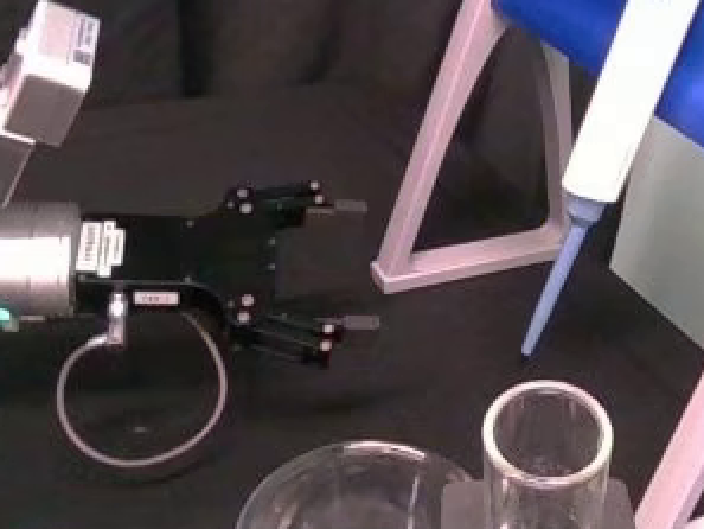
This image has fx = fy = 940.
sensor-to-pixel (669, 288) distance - 42.0 inches
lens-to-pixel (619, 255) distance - 44.8 inches
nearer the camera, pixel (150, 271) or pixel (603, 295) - pixel (150, 271)
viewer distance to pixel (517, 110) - 40.0 inches
